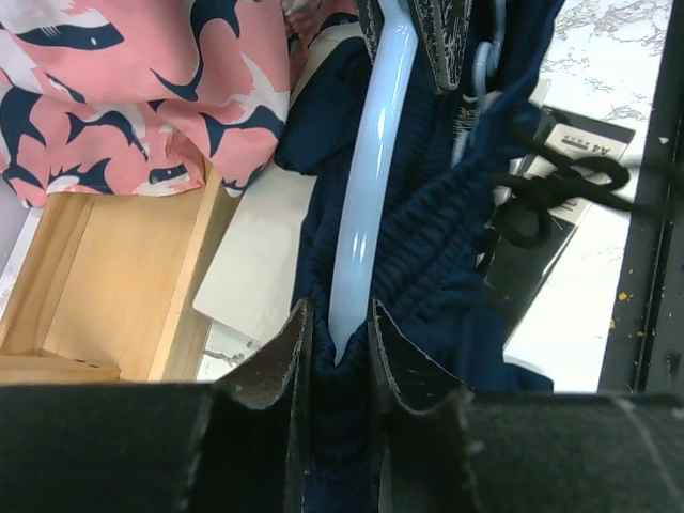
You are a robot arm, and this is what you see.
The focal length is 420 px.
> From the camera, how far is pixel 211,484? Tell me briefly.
About 0.036 m from the camera.
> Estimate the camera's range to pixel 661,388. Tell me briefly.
About 0.310 m.
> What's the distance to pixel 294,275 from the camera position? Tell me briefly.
It's about 0.377 m away.
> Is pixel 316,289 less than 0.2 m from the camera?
yes
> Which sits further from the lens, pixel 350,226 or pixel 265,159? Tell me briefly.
The farther one is pixel 265,159.
